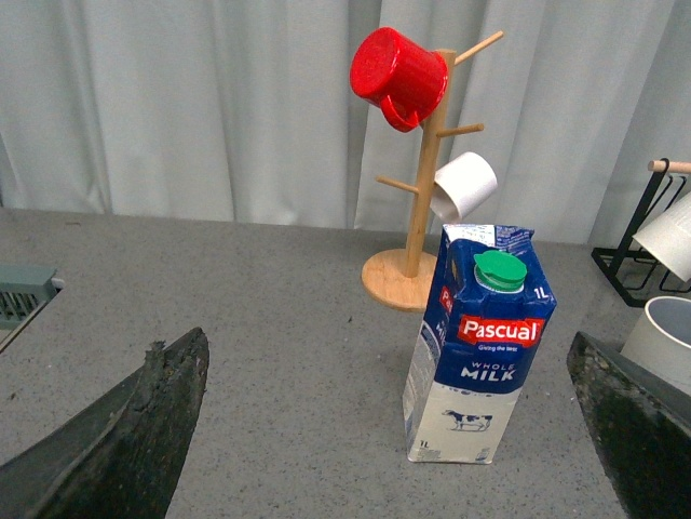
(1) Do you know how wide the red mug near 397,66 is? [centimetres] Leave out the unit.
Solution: 9.4
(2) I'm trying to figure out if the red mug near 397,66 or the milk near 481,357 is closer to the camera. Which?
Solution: milk
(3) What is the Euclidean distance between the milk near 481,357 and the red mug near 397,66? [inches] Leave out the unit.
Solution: 10.3
